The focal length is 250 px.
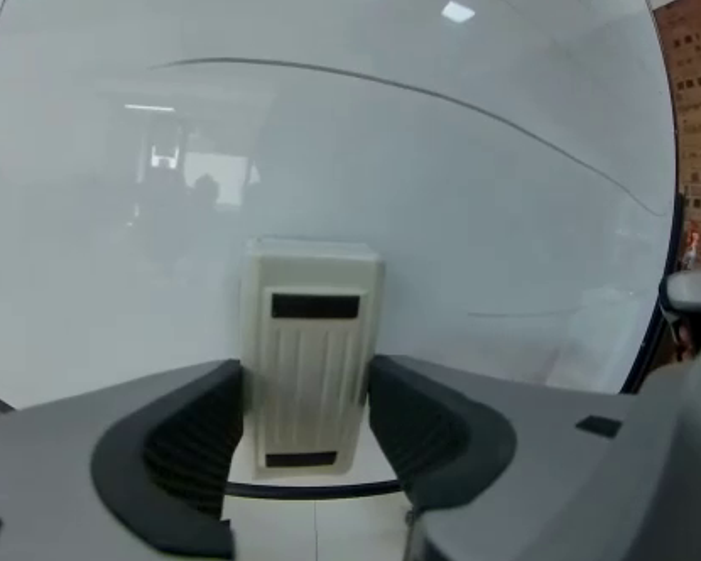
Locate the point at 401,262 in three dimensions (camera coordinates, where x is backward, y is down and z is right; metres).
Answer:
(-0.148, -0.010, 0.029)

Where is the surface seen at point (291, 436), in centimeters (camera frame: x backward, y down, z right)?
(-10.6, 7.0, -2.4)

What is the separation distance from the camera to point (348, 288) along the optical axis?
0.308ft

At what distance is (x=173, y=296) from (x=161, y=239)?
1.30 inches

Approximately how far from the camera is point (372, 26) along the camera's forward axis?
10.5cm

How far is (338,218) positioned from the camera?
0.131 metres

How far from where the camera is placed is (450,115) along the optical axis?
12.6 cm

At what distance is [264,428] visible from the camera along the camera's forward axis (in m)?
0.102

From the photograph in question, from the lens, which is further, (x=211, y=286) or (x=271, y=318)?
(x=211, y=286)

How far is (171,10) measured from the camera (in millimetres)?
70

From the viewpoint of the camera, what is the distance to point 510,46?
0.126m

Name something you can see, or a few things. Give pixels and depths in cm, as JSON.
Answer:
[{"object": "eraser", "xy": [309, 360], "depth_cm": 9.6}]

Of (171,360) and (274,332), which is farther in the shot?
(171,360)

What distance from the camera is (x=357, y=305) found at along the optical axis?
0.313 ft

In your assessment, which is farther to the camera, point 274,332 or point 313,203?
point 313,203

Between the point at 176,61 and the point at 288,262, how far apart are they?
0.422ft

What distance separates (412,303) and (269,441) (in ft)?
0.351

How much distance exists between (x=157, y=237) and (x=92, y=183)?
0.177ft
